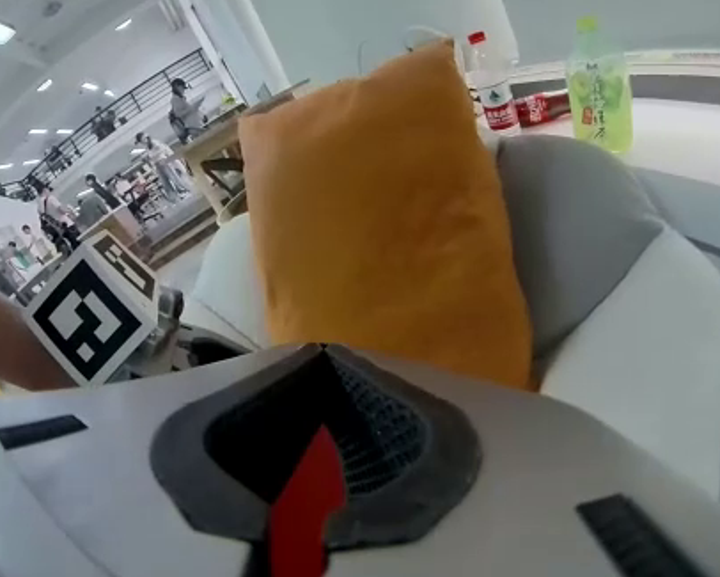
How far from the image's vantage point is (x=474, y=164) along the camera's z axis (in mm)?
286

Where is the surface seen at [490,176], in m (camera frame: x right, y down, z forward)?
(0.164, -0.128, 0.296)

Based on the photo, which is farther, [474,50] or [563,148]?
[474,50]

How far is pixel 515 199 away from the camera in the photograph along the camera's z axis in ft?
1.14

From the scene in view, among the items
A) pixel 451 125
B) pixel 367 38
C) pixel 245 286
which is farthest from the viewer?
pixel 367 38

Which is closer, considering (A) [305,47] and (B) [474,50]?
(B) [474,50]

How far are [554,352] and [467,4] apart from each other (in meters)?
0.81

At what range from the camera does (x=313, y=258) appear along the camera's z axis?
0.35m

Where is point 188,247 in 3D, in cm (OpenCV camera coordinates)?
(-176.8, -34.8, 242.6)

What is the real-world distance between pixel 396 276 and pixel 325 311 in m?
0.11

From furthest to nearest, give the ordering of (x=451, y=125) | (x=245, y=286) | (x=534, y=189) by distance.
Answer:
(x=245, y=286), (x=534, y=189), (x=451, y=125)

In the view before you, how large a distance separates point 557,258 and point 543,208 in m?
0.07

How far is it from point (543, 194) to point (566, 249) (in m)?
0.08

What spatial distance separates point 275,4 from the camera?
3.228 feet

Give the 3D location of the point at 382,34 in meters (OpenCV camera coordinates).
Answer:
(0.120, -0.939, 0.724)

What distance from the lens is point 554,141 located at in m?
0.31

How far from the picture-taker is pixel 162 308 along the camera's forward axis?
17.5cm

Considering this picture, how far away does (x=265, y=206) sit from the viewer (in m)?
0.36

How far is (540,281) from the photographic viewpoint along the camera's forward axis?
336mm

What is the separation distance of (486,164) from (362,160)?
0.15 m

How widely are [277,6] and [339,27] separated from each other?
688 millimetres

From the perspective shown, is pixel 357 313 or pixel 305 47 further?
pixel 305 47

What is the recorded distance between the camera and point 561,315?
337mm
